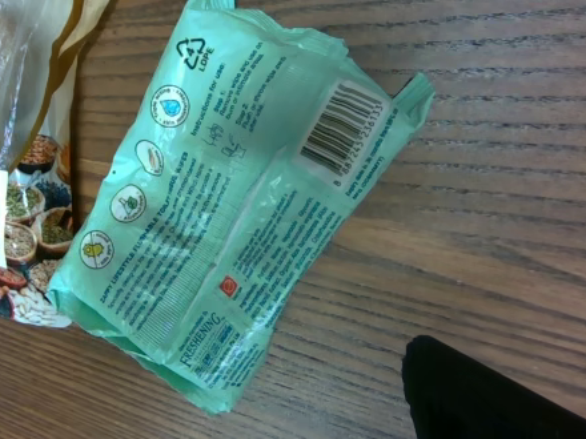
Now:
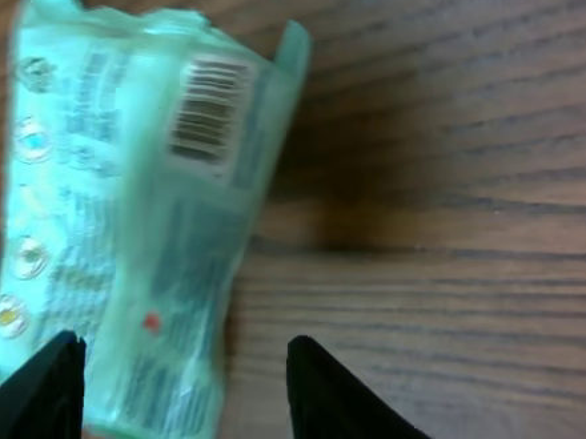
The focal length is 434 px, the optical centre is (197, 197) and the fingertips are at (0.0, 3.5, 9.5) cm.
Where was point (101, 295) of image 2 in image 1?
[186, 253]
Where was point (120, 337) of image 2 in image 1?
[195, 292]
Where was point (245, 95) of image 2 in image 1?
[375, 125]
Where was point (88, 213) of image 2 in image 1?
[203, 181]
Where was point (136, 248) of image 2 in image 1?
[235, 221]
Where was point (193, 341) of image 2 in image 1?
[267, 310]
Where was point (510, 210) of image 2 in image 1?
[543, 272]
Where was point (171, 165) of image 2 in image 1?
[298, 163]
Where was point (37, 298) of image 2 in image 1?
[126, 241]
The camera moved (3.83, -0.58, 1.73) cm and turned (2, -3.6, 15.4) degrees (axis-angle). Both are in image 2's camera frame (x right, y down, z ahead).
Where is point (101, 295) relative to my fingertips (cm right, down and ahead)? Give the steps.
Match in image 1: (186, 253)
Lens distortion: small
Corrected for the turn = (186, 253) rotated by (-2, 3.6, -15.4) degrees = (230, 266)
Disparity in x = 230 - 101 = 129 px
Pixels from centre = 230 - 197 = 33 px
Depth = (focal length * move right - pixels from centre * move ahead) / disparity = (434 * 3.83 - 33 * 1.73) / 129 = (1662.22 - 57.09) / 129 = 1605.13 / 129 = 12.4 cm
Right of the camera = (x - centre x) * depth / focal length = (101 - 197) * 12.4 / 434 = -2.7 cm
Down from the camera = (y - centre y) * depth / focal length = (295 - 197) * 12.4 / 434 = 2.8 cm
From the fingertips = (right, down, depth) - fingertips = (-2.7, 2.8, 12.4) - (0.0, 3.5, 9.5) = (-2.7, -0.7, 2.9) cm
Would closing now pinch that exact spot? no
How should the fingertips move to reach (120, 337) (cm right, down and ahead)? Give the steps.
Match in image 1: (195, 292)
Lens distortion: small
Corrected for the turn = (195, 292) rotated by (-2, 3.6, -15.4) degrees = (250, 302)
Disparity in x = 250 - 120 = 130 px
Pixels from centre = 250 - 197 = 53 px
Depth = (focal length * move right - pixels from centre * move ahead) / disparity = (434 * 3.83 - 53 * 1.73) / 130 = (1662.22 - 91.69) / 130 = 1570.53 / 130 = 12.1 cm
Right of the camera = (x - centre x) * depth / focal length = (120 - 197) * 12.1 / 434 = -2.1 cm
Down from the camera = (y - centre y) * depth / focal length = (337 - 197) * 12.1 / 434 = 3.9 cm
From the fingertips = (right, down, depth) - fingertips = (-2.1, 3.9, 12.1) - (0.0, 3.5, 9.5) = (-2.1, 0.4, 2.6) cm
Would closing now pinch that exact spot? no
